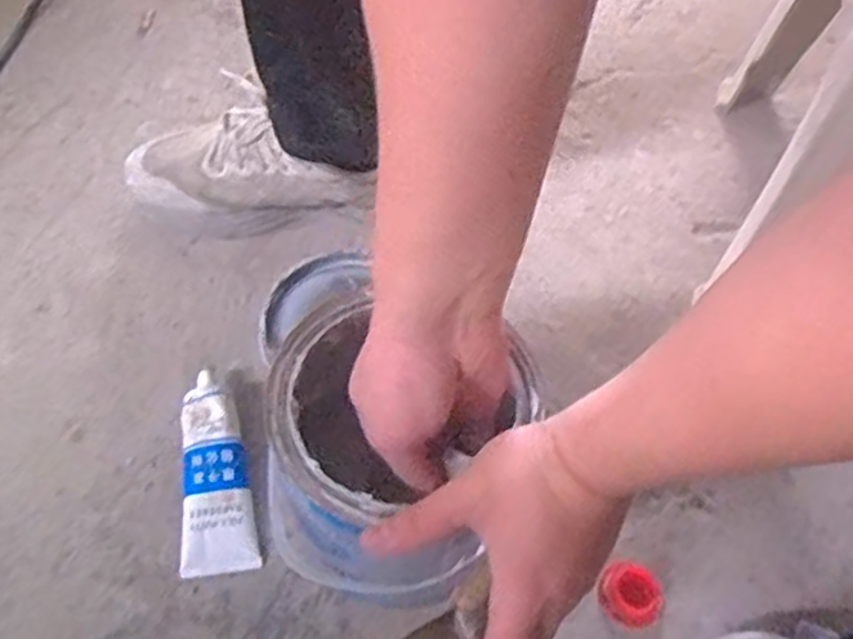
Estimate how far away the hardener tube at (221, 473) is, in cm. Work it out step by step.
Opposite edges: (210, 369), (209, 576)
Real size: about 14.8 cm
Size in the image = sqrt((210 - 209)^2 + (576 - 369)^2) = 207 px
Focal length: about 790 px
Depth = focal length * real size / size in the image = 790 * 14.8 / 207 = 56.5 cm
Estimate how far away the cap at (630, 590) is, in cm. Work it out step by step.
Opposite edges: (630, 560), (630, 629)
Real size: about 4.7 cm
Size in the image = 629 - 560 = 69 px
Depth = focal length * real size / size in the image = 790 * 4.7 / 69 = 53.8 cm
